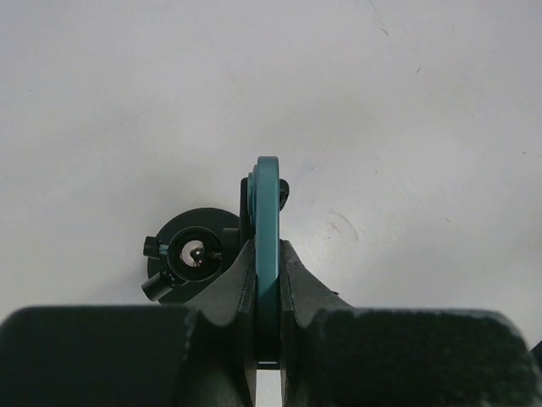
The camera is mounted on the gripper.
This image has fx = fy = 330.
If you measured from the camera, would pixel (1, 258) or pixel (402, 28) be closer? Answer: Pixel (1, 258) is closer to the camera.
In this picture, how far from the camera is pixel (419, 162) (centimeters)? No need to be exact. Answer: That's 38 cm.
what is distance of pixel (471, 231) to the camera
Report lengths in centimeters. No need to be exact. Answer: The camera is 37 cm from pixel (471, 231).
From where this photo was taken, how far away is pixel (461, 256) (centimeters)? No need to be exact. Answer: It's about 37 cm away.
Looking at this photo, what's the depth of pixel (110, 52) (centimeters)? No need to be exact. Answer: Around 36 cm.
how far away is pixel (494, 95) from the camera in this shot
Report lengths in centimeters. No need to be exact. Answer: 42 cm, roughly.
